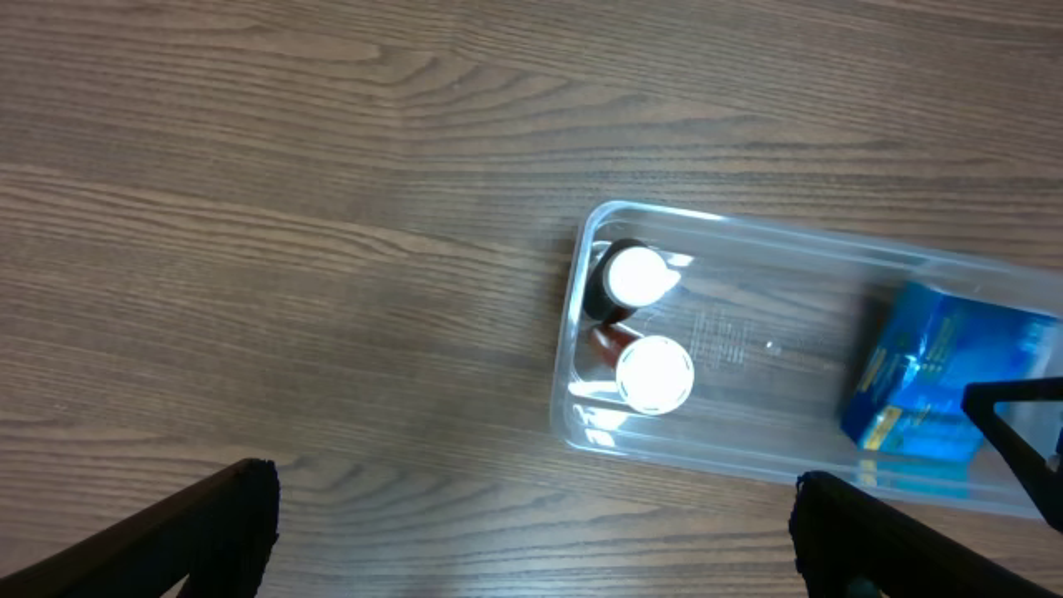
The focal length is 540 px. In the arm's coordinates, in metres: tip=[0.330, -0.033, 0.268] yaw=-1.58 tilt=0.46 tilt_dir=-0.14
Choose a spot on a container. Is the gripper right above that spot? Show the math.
Container: at (567, 414)
Where the gripper would land: (505, 350)
Error right in the image ≈ 0.042 m
Error up in the image ≈ -0.044 m
Image right, in the arm's axes = (cos(yaw), sin(yaw)) = (cos(-1.58), sin(-1.58)) = (-0.009, -1.000)
Image up, in the arm's axes = (-sin(yaw), cos(yaw)) = (1.000, -0.009)
Move = error right · image right + error up · image up = 0.042 · (-0.009, -1.000) + (-0.044) · (1.000, -0.009) = (-0.044, -0.042) m
New position = tip + move = (0.330, -0.033) + (-0.044, -0.042) = (0.286, -0.075) m
Length of the move = √((-0.044)² + (-0.042)²) = 0.061 m
Lined up (within 0.02 m)? 0.061 ≥ 0.02, so no
